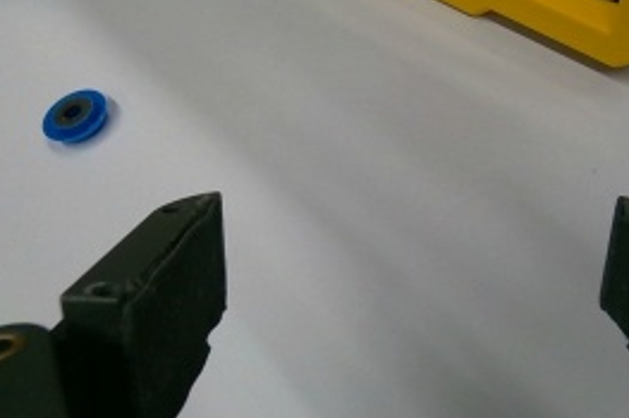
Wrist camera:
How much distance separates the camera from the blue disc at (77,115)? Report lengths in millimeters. 230
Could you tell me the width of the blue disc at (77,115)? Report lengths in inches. 1.1
